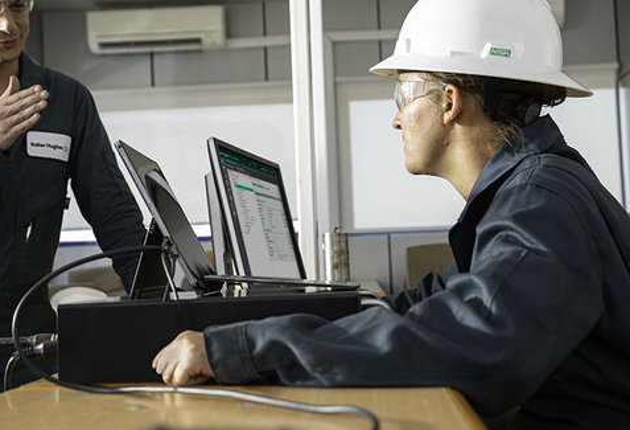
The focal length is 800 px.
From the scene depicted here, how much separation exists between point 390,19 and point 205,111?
175cm

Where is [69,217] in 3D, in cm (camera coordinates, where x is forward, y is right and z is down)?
(522, -160, 2)

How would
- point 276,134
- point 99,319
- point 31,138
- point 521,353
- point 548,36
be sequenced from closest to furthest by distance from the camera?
point 521,353 → point 99,319 → point 548,36 → point 31,138 → point 276,134

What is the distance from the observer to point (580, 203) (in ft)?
3.29

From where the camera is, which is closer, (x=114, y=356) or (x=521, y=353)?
(x=521, y=353)

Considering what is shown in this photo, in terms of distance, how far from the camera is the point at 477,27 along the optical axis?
1.31 m

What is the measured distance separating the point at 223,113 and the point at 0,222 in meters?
4.63

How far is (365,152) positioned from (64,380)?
5.91 meters

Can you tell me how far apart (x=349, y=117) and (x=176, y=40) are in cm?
161

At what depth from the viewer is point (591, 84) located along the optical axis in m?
6.87

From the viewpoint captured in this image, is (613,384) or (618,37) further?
(618,37)

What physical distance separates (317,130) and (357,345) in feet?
6.92

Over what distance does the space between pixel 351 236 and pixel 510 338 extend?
18.6ft

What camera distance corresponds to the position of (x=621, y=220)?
3.57 ft

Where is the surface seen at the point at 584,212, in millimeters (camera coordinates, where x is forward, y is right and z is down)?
(994, 335, -3)

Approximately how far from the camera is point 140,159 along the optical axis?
134cm

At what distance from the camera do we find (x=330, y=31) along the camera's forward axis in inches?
265

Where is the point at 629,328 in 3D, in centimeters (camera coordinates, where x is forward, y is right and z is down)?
(101, 40, 14)

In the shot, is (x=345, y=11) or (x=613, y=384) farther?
(x=345, y=11)

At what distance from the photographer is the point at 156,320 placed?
1032 millimetres

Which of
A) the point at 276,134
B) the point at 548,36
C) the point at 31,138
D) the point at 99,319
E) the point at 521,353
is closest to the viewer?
the point at 521,353

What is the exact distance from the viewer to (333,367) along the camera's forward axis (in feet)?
2.91

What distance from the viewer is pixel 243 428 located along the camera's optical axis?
0.74 metres
